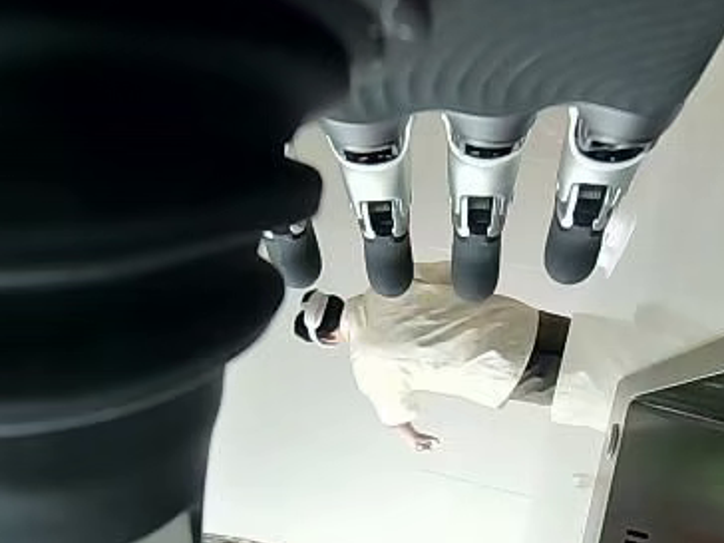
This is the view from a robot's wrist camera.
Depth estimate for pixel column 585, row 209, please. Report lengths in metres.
0.161 meters
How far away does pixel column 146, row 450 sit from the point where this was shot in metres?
0.062 meters
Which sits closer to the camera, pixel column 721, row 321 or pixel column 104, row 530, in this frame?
pixel column 104, row 530
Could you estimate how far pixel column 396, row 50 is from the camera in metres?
0.079 meters
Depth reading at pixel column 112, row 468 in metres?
0.061 meters
